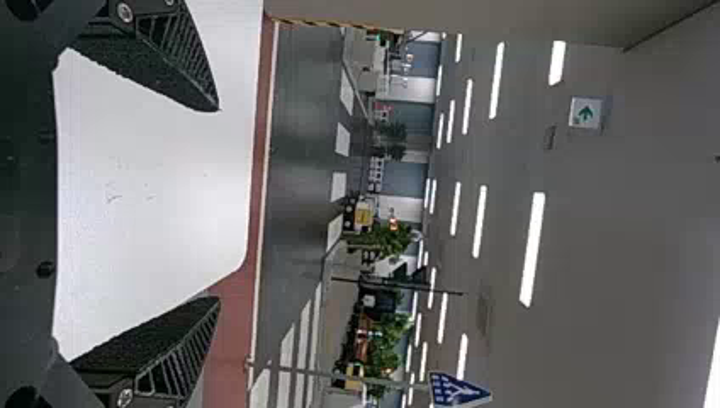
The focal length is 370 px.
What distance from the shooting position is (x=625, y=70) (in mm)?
2724

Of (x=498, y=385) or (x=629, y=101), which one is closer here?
(x=629, y=101)

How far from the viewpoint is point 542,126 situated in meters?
4.223

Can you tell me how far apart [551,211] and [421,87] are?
8.431 metres

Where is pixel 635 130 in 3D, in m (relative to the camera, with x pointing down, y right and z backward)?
(-0.503, 1.879, -2.538)

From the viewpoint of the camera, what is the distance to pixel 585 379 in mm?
2840

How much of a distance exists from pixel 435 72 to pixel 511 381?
9190mm

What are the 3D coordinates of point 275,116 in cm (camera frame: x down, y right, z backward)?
(-77.1, -80.4, -330.5)

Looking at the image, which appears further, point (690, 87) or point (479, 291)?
point (479, 291)

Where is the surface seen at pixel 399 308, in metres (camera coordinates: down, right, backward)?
(3.771, 1.221, -13.110)

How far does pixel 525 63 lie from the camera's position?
5.057m

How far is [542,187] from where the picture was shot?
4046 millimetres

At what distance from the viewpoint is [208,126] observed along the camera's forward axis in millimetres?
481

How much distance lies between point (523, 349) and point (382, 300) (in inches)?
364.69

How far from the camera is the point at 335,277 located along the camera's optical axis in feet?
22.777

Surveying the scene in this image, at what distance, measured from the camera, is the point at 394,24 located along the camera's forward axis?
2.711 meters

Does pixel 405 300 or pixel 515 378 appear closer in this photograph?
pixel 515 378

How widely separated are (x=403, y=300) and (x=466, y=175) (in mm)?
6338

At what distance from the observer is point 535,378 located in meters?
3.719

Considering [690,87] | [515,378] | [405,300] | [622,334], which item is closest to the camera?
[690,87]

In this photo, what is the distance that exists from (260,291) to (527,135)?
12.179 feet

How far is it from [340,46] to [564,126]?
13.056 ft

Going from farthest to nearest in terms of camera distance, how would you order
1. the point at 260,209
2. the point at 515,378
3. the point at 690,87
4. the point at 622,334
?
1. the point at 515,378
2. the point at 260,209
3. the point at 622,334
4. the point at 690,87
